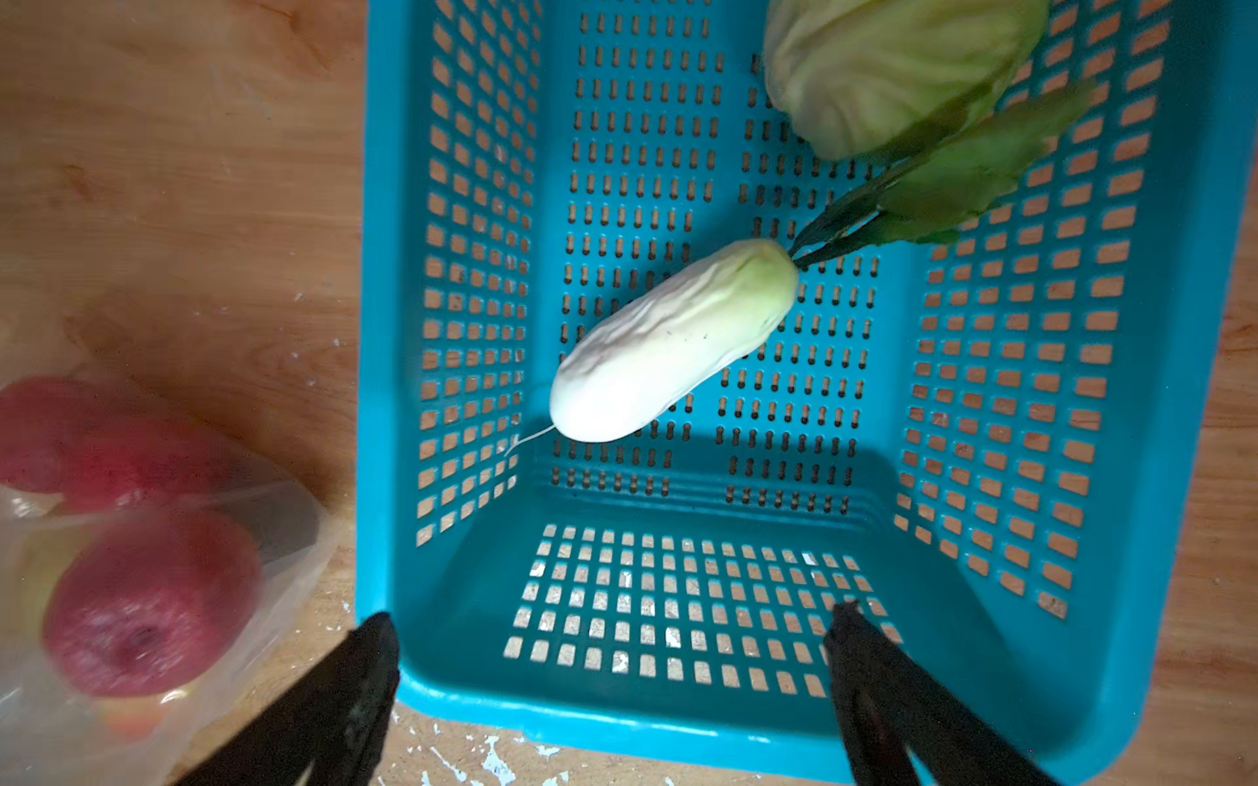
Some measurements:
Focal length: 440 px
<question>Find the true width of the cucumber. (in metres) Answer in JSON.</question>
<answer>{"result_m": 0.047}</answer>
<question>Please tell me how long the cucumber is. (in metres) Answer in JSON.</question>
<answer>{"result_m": 0.128}</answer>
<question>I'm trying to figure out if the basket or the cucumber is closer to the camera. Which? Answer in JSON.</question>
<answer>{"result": "basket"}</answer>
